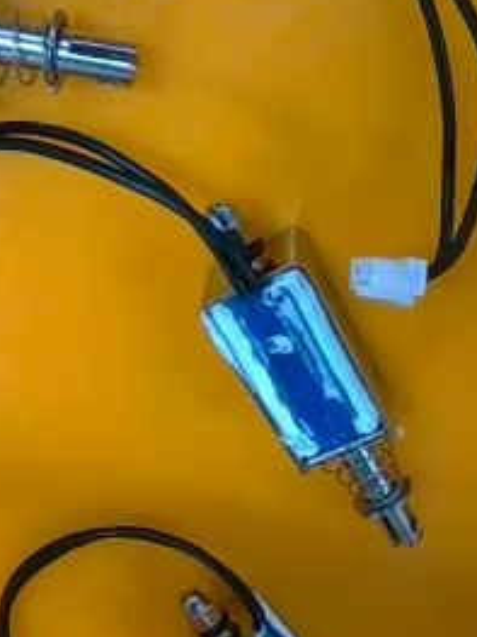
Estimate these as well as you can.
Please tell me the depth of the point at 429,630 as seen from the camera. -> It's 16.3 cm away.
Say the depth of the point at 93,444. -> The point at 93,444 sits about 15.0 cm away.
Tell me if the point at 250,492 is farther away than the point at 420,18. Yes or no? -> Yes
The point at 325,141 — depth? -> It's roughly 12.8 cm from the lens.
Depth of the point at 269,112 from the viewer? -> The depth is 12.7 cm.
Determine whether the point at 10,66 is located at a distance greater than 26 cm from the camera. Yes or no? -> No
